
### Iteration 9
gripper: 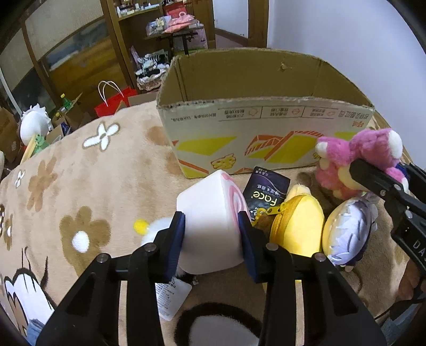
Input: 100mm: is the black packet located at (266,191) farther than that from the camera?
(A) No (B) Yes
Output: B
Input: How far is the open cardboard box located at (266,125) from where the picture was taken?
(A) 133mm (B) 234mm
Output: A
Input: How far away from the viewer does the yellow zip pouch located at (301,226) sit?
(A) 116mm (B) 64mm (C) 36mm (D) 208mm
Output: A
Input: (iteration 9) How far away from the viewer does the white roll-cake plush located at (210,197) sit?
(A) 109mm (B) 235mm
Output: A

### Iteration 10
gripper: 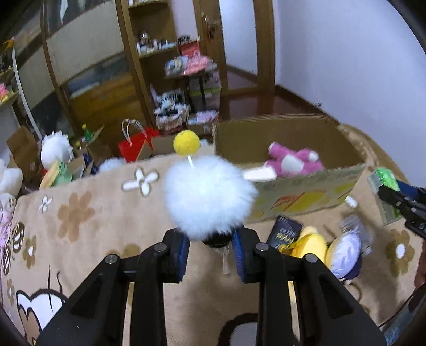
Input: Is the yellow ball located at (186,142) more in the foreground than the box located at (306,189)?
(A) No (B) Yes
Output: B
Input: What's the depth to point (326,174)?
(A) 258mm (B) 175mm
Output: B
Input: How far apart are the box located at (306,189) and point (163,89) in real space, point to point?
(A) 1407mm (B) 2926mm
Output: A

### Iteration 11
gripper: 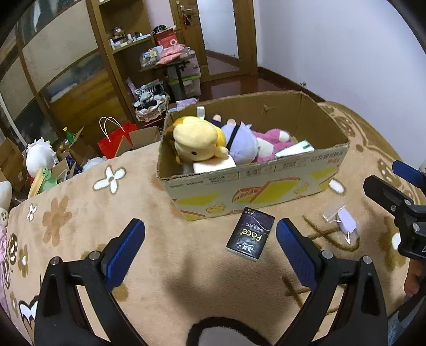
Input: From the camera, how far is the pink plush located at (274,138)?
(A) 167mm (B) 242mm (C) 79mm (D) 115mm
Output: B
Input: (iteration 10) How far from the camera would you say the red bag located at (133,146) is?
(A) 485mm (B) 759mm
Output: B

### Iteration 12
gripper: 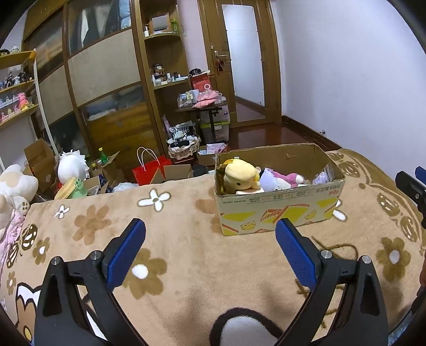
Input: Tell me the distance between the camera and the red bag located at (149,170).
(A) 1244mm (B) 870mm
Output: B
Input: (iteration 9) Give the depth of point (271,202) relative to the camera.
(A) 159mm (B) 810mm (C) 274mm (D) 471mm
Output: A
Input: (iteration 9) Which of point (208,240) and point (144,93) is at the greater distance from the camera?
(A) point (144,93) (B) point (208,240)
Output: A
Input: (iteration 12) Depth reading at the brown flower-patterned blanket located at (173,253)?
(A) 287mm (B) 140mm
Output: A
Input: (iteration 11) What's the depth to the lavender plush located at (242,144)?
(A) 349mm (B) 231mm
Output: B
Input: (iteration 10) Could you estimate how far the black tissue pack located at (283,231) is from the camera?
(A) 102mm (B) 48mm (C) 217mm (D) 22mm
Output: C
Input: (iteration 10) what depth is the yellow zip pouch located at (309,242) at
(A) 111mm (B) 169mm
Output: B
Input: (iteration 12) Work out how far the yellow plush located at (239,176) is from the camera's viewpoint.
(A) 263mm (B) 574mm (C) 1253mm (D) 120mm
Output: A
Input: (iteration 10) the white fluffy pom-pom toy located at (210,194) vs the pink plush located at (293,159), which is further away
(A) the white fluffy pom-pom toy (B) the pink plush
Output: B
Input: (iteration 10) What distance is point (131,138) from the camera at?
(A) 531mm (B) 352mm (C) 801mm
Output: C
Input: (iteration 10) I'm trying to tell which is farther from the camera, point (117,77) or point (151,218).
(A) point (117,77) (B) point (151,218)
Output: A
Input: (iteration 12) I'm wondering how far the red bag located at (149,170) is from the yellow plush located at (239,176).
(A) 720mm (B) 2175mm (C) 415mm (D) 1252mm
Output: A
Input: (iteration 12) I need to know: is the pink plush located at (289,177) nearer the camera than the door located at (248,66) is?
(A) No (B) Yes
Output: B
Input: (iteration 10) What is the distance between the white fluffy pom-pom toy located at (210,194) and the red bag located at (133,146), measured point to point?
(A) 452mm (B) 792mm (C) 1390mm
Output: B
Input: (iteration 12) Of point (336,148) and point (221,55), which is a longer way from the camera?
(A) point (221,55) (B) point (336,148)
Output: A
